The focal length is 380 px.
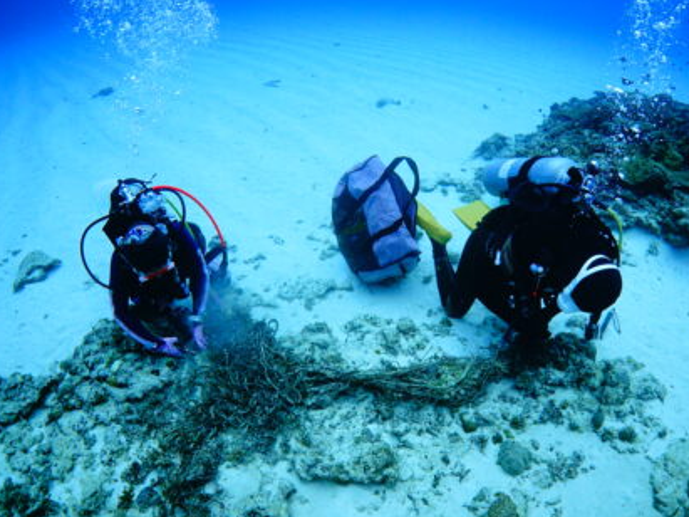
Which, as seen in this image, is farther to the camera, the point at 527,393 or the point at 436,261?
the point at 436,261

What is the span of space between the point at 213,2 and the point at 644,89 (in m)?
34.0

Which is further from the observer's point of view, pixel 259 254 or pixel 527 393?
pixel 259 254

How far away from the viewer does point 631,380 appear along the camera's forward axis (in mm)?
3633

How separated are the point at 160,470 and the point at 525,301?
339cm

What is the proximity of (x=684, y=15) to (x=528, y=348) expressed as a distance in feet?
278

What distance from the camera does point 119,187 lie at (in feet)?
12.1

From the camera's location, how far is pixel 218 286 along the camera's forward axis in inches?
192

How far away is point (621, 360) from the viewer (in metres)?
3.81

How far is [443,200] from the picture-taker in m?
6.40

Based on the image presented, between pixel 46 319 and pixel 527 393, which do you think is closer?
pixel 527 393

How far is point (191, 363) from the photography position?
4052 mm

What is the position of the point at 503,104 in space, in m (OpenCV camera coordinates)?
(4.54, -4.32, 10.54)

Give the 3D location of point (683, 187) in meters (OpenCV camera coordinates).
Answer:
(5.49, -1.15, 5.77)

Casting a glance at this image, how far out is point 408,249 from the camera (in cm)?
411

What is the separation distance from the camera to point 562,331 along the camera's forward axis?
3.98 m

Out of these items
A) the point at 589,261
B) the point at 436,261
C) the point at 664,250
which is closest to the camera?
the point at 589,261

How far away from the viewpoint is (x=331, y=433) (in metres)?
3.39

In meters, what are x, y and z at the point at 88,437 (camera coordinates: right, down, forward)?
(-2.36, 1.66, 3.70)

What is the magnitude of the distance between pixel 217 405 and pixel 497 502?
2544 millimetres

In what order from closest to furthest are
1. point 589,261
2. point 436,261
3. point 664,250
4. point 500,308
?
point 589,261 → point 500,308 → point 436,261 → point 664,250

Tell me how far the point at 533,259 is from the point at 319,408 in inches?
91.2

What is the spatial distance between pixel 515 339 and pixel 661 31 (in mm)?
68223
